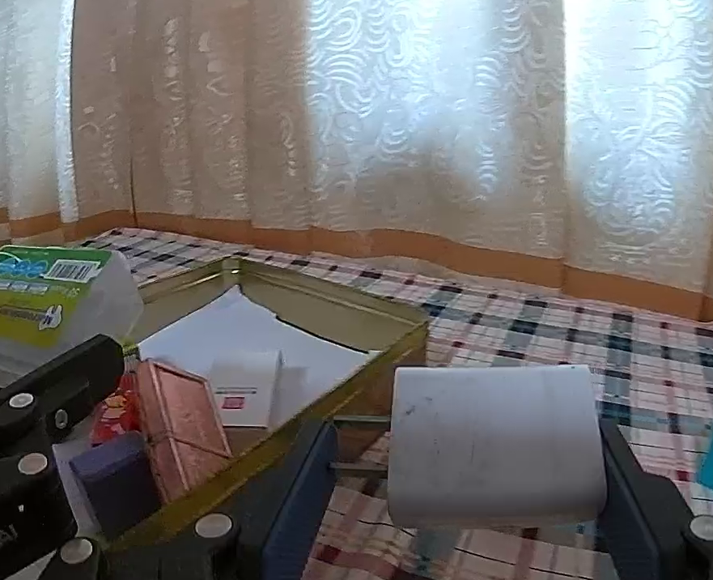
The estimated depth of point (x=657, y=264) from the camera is four hundred ten millimetres.
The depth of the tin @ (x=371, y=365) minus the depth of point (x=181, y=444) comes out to sixty millimetres.
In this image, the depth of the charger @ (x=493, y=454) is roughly ninety-seven millimetres.
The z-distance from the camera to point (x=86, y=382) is one hundred twenty-four millimetres.
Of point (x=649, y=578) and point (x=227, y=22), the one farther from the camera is point (x=227, y=22).
